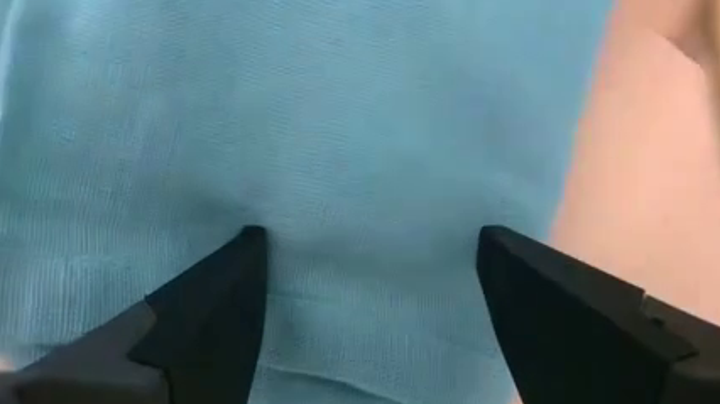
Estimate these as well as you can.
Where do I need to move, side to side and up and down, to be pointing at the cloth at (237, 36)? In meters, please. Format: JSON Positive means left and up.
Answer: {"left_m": 0.028, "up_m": 0.041}
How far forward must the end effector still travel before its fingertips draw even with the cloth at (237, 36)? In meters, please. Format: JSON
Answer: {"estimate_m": 0.015}
